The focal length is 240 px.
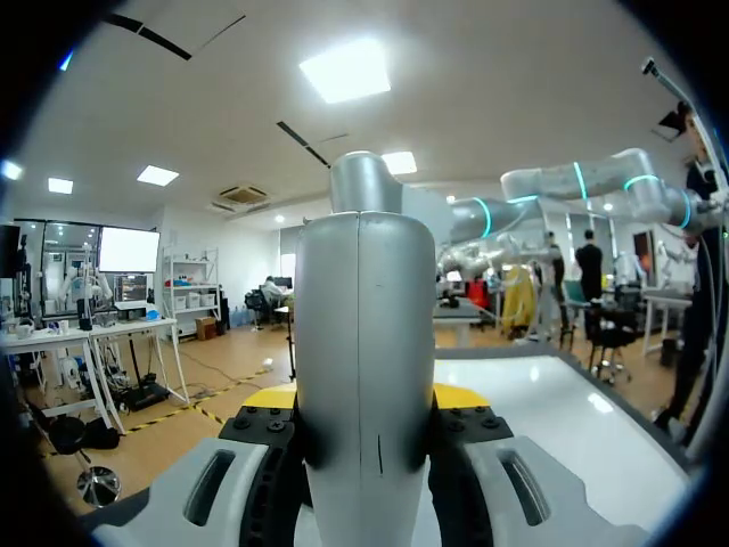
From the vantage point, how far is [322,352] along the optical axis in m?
0.07

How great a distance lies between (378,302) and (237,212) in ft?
17.99

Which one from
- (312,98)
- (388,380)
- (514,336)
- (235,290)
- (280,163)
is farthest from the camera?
(235,290)

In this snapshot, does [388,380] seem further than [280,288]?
No

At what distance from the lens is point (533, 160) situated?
2.52m

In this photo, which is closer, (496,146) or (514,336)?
(496,146)

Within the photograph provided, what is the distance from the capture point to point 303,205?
4.43m

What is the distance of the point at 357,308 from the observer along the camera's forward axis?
2.89 inches

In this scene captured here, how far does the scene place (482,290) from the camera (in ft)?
13.36

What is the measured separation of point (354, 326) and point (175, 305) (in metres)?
4.73

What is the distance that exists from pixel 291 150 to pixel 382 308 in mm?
3142

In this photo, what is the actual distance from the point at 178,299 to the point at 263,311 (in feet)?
6.50

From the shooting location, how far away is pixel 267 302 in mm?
4934

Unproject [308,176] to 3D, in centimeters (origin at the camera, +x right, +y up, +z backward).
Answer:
(-95.3, 163.4, -337.2)

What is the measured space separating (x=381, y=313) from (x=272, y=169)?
3595 millimetres

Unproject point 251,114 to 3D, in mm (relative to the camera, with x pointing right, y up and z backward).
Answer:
(-1157, 1634, -1715)

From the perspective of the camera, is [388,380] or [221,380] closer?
[388,380]

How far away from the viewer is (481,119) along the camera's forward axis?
1.92m

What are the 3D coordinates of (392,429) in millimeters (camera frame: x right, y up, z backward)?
(8, -50, -71)

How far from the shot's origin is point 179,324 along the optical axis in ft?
11.11

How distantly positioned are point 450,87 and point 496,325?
4.12 meters

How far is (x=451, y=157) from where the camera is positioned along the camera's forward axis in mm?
2864

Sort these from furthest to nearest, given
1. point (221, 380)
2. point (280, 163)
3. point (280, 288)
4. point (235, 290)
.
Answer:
point (280, 288), point (235, 290), point (280, 163), point (221, 380)
